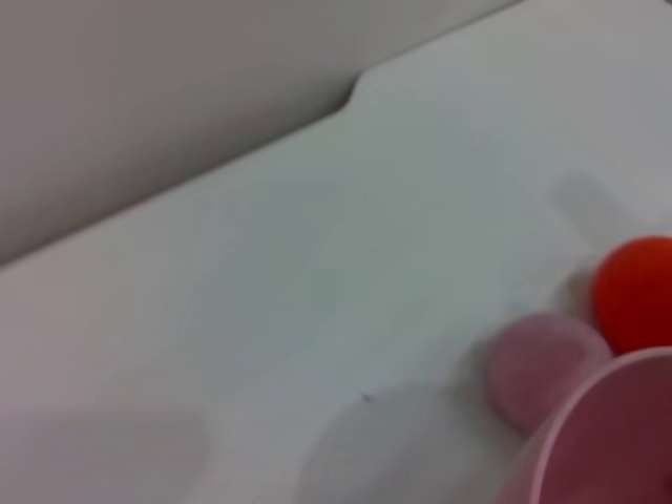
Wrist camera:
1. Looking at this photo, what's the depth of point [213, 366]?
0.325 m
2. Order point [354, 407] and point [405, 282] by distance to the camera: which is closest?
point [354, 407]
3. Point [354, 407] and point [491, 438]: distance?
0.073 m
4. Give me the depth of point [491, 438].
0.332 m
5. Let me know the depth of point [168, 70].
0.343 m
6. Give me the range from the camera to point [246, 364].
0.329 m
